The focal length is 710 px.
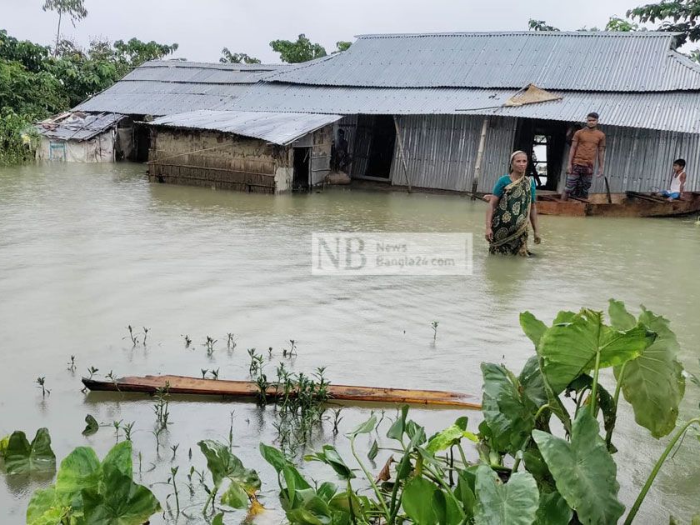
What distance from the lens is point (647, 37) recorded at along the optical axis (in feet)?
48.4

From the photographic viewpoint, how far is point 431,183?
14.9 metres

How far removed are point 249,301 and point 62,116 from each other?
14.8m

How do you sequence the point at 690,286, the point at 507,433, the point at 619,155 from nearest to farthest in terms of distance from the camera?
the point at 507,433 < the point at 690,286 < the point at 619,155

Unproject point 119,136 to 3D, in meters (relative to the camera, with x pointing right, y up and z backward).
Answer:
(-6.16, 3.38, -18.46)

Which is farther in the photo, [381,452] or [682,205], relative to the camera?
[682,205]

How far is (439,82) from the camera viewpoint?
1509 cm

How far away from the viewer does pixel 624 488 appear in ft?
11.1

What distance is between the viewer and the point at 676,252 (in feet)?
30.7

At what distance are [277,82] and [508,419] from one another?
15.1 m

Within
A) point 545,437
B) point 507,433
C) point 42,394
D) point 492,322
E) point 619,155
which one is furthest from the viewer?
point 619,155

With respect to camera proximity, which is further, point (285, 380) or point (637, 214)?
point (637, 214)

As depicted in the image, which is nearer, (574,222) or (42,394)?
(42,394)

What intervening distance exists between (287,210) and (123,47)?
17286 millimetres

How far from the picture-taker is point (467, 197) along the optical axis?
14101mm

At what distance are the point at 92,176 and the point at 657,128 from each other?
10.8 m

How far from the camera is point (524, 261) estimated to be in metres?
8.04

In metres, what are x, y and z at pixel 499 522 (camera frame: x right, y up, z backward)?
(0.44, -0.76, -2.12)

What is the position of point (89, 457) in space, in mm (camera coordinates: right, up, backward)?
(-913, -683, -2414)

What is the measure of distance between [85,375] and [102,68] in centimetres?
1975

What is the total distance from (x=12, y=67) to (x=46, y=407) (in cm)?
1879

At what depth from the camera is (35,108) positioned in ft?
64.6

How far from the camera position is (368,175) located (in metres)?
16.2
